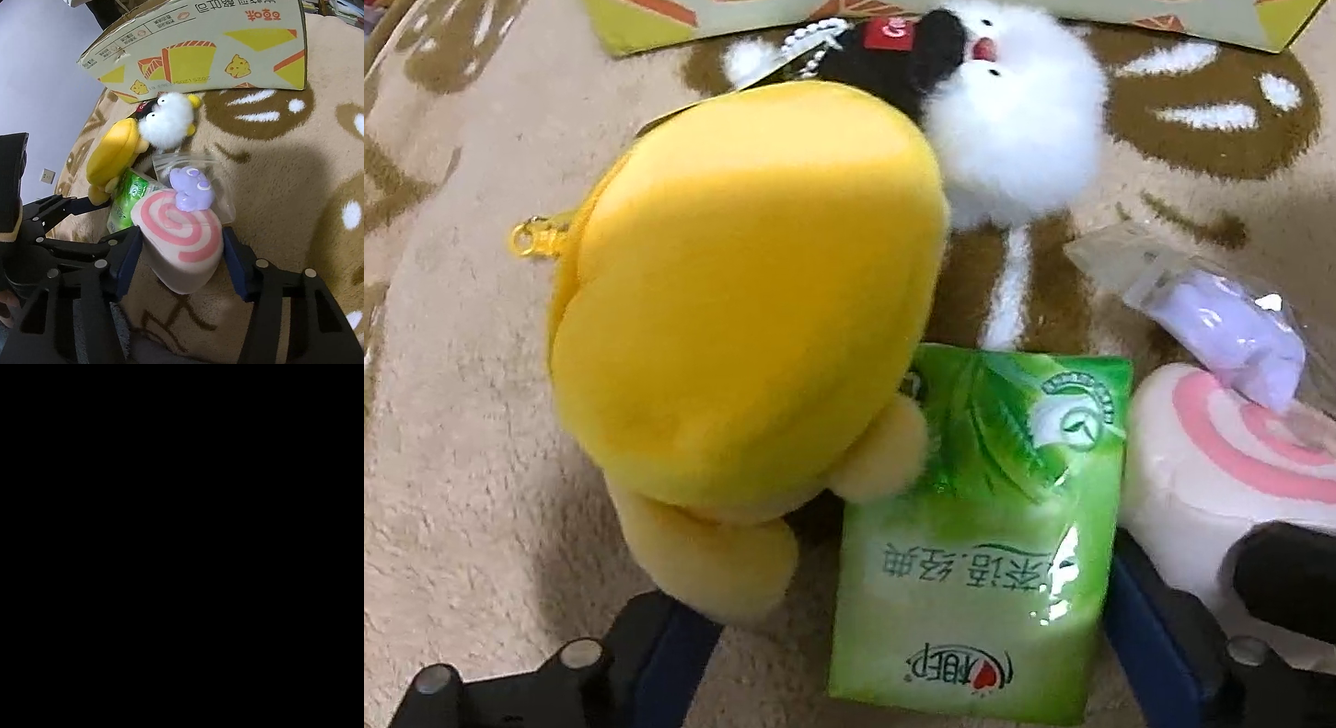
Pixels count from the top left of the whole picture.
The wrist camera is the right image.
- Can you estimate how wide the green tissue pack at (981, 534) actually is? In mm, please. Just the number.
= 49
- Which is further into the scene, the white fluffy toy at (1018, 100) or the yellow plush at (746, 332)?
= white fluffy toy
